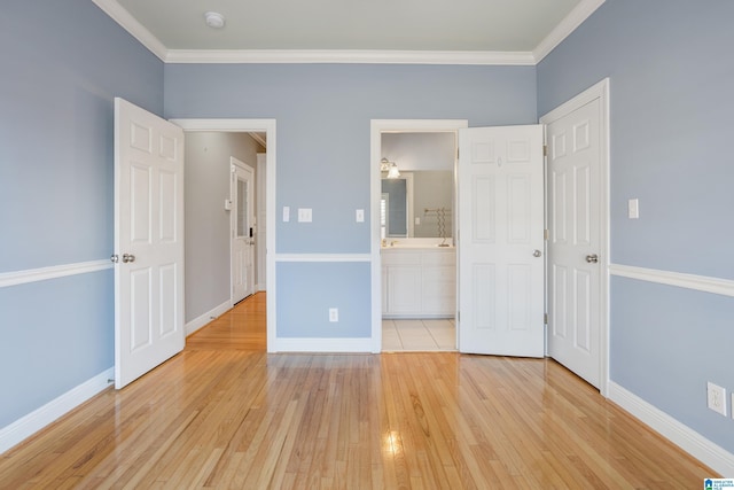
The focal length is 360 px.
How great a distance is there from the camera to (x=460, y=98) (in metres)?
3.22

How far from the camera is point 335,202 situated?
126 inches

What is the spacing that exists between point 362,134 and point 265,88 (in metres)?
0.95

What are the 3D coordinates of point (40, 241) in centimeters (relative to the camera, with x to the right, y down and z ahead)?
(-180, -2, 200)

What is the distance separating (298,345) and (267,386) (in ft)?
2.29

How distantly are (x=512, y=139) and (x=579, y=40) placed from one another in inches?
31.2

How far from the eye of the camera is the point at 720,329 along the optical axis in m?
1.62

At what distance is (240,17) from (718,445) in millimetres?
3726

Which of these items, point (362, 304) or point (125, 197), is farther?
point (362, 304)

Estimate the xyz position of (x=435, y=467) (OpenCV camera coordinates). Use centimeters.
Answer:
(31, 101, 164)

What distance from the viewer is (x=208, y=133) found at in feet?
14.2

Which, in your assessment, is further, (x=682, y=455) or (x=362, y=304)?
(x=362, y=304)

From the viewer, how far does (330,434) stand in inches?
75.7

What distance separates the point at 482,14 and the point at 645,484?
9.55ft

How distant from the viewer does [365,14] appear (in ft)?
8.56

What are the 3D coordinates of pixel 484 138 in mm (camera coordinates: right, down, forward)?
(995, -903, 3072)

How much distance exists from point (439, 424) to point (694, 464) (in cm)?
116

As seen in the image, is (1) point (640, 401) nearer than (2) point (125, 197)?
Yes

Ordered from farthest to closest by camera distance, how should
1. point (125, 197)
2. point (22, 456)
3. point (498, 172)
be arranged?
point (498, 172)
point (125, 197)
point (22, 456)

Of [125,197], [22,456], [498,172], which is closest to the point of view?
[22,456]

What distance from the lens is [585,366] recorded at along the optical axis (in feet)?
8.50

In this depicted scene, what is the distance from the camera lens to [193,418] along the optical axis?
82.4 inches

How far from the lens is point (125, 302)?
98.7 inches
